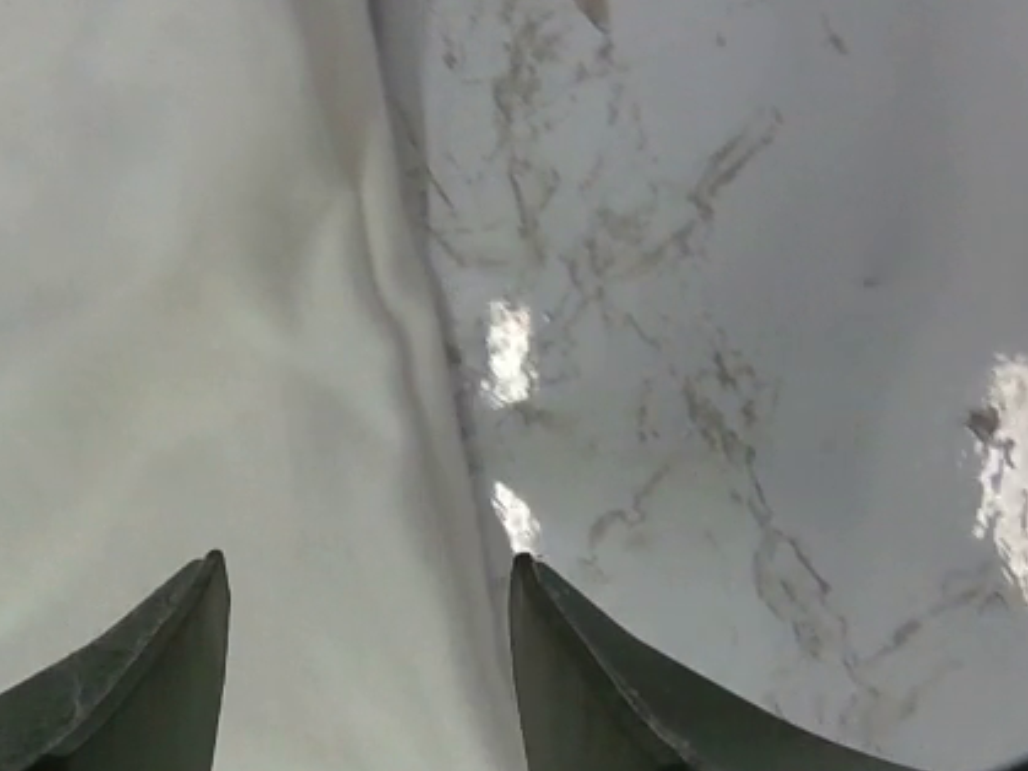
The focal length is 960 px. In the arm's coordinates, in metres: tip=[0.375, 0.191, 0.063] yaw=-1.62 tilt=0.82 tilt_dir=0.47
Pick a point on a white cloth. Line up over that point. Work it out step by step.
White cloth: pixel (47, 239)
Going straight down, the gripper lands at: (480, 517)
Gap right in the picture: about -0.088 m
Gap up in the picture: about 0.056 m
Picture right, in the arm's axes = (cos(yaw), sin(yaw)) = (cos(-1.62), sin(-1.62)) = (-0.049, -0.999)
Picture up, in the arm's axes = (-sin(yaw), cos(yaw)) = (0.999, -0.049)
Move = gap right * picture right + gap up * picture up = -0.088 * (-0.049, -0.999) + 0.056 * (0.999, -0.049) = (0.060, 0.085) m
Goal = tip + move = (0.375, 0.191) + (0.060, 0.085) = (0.435, 0.276) m
Distance to move = sqrt(0.060^2 + 0.085^2) = 0.104 m
Lined up to begin with (within 0.02 m)? 0.104 >= 0.02, so no
